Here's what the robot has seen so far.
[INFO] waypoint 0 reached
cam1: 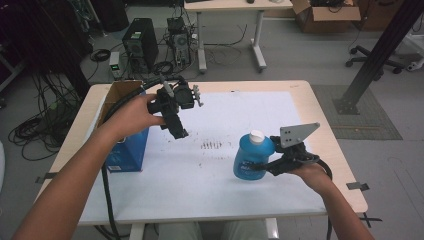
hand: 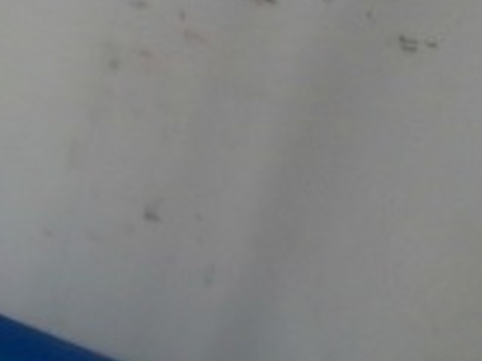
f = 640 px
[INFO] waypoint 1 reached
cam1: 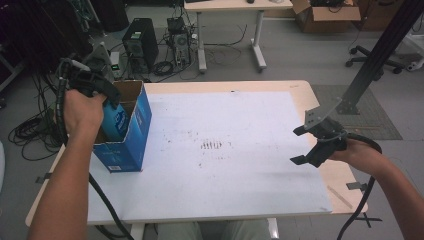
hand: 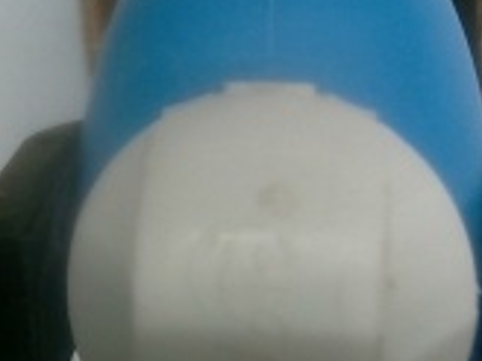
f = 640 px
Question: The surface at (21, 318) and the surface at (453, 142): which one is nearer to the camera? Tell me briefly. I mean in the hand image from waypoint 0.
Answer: The surface at (453, 142), it seems.

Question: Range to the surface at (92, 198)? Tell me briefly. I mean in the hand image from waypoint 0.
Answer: 31.8cm.

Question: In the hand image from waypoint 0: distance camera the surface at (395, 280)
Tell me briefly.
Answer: 29.6cm from the camera.

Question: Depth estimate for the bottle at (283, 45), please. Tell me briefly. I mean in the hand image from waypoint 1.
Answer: 7.1cm or so.

